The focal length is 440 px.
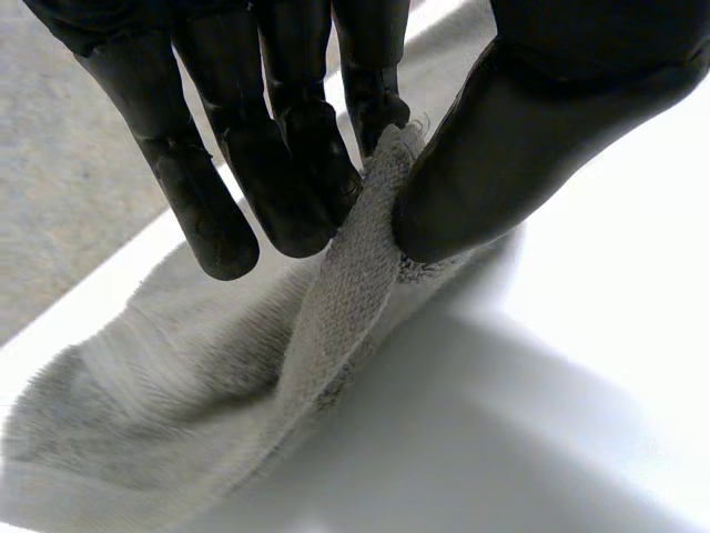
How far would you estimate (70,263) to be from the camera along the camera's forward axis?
1.919ft

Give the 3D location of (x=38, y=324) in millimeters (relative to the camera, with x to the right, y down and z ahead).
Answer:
(-409, 70, 555)

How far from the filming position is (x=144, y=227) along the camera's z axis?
624 millimetres

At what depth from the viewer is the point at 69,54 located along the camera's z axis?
0.535 m

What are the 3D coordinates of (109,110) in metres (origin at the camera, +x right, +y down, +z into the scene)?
(-0.326, -0.211, 0.570)

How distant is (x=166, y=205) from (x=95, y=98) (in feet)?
0.528

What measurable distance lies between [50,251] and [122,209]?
0.342 feet

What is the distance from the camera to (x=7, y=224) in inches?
21.24

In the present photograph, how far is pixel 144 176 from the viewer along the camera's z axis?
2.006 ft

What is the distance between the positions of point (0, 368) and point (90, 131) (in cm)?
30.8

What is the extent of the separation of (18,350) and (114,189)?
0.233 meters

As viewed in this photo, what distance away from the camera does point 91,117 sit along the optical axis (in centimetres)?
56.1

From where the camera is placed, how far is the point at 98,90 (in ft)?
1.831

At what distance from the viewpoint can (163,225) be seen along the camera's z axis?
59.2 cm

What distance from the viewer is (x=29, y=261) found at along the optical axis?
560 mm

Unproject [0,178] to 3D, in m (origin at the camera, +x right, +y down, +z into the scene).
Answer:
(-0.433, -0.112, 0.526)
